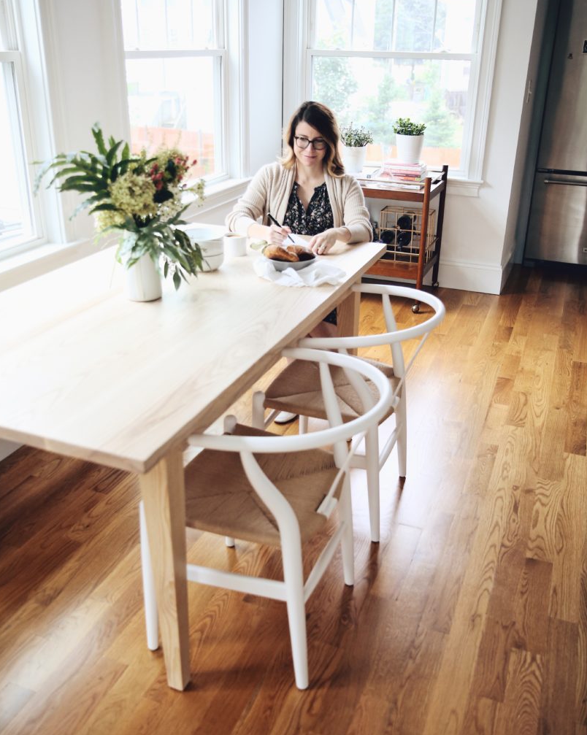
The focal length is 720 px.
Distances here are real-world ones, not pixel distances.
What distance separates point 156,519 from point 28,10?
197 cm

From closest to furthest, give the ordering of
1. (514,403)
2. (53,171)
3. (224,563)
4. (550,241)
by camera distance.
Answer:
(224,563)
(53,171)
(514,403)
(550,241)

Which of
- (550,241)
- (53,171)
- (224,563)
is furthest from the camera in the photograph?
(550,241)

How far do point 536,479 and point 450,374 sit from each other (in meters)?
0.93

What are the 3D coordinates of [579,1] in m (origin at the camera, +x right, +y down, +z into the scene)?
(1.77, -2.27, 4.44)

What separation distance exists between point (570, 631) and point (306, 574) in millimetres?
740

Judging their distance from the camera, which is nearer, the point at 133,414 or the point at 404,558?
the point at 133,414

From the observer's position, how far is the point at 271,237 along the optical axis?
99.8 inches

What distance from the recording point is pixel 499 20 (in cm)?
404

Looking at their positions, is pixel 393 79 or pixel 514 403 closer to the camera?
pixel 514 403

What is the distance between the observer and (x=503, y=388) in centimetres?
331

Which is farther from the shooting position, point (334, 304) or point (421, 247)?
point (421, 247)

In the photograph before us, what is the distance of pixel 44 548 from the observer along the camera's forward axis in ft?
7.21

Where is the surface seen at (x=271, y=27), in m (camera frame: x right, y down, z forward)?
(-0.13, -2.06, 4.33)

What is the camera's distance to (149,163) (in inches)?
72.2

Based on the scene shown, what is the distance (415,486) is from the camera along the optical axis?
2558 millimetres

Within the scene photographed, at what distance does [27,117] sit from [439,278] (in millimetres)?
2880

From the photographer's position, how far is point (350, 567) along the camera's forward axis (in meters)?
2.05

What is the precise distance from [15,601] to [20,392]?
0.80m

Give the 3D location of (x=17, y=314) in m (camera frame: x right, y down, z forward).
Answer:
(-0.74, -0.14, 1.92)

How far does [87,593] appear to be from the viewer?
202 centimetres

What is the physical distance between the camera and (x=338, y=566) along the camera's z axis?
217 centimetres

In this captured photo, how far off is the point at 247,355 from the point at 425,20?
11.2ft
